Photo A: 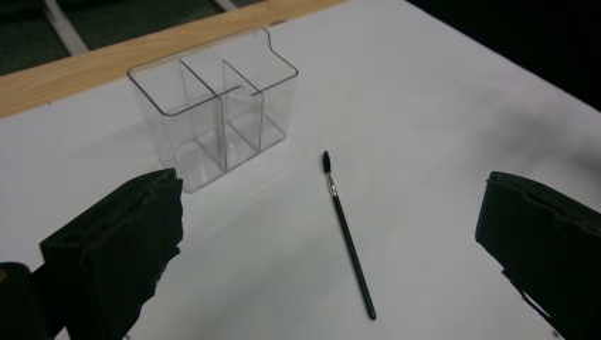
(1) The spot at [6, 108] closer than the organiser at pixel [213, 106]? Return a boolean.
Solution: False
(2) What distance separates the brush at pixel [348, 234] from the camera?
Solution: Around 28.4 centimetres.
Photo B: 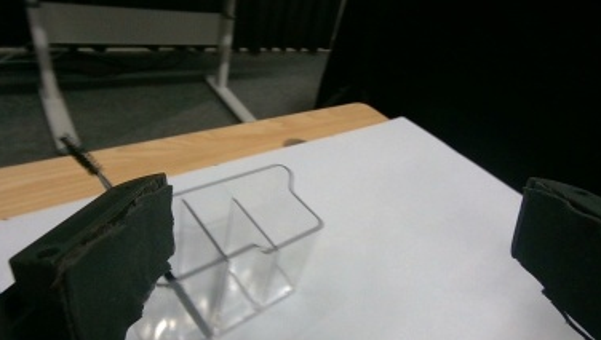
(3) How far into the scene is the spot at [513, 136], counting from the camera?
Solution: Around 104.2 centimetres.
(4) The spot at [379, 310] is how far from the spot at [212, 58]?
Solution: Around 217.0 centimetres.
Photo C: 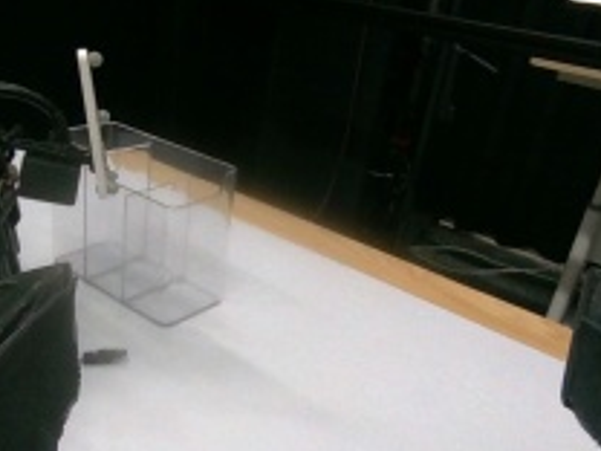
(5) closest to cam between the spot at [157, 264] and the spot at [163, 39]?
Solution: The spot at [157, 264].
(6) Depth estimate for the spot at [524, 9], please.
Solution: Around 195.9 centimetres.
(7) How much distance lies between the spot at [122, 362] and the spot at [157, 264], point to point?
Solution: Around 6.6 centimetres.
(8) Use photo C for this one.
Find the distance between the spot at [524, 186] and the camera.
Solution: Around 216.5 centimetres.
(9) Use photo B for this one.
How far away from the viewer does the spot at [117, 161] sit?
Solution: Around 41.4 centimetres.
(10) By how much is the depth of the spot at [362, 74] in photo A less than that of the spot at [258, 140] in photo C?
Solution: 140.6 centimetres.
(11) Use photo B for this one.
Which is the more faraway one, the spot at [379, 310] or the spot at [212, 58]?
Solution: The spot at [212, 58].
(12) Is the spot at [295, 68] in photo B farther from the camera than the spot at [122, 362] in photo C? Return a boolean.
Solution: True
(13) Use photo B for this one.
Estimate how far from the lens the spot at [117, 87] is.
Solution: Around 169.9 centimetres.
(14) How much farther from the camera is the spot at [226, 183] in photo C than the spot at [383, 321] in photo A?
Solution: 16.0 centimetres.
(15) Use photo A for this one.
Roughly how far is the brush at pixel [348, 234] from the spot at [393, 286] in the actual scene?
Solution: Around 5.8 centimetres.
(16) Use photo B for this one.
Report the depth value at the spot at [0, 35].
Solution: Around 164.5 centimetres.
